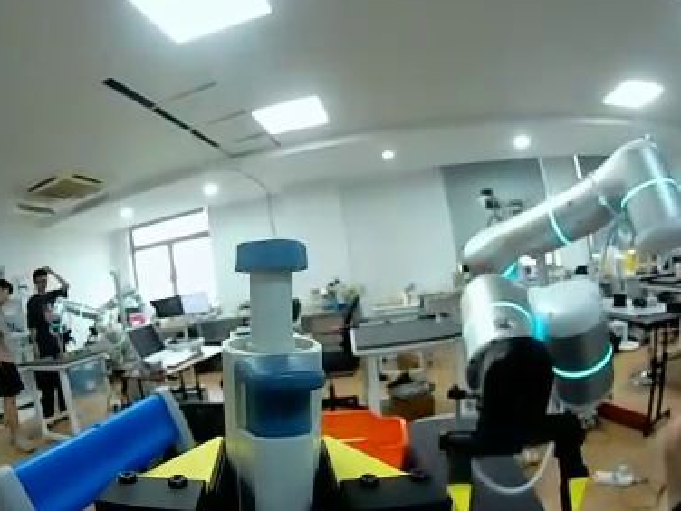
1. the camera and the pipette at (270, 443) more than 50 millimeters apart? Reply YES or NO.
YES
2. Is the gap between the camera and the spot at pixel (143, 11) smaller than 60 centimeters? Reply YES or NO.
NO
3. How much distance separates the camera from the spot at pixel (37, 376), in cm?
Close to 260.9 centimeters.
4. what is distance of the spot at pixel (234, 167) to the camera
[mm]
I'd estimate 4295 millimeters.
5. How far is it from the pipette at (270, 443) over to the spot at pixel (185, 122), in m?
About 3.461 meters.
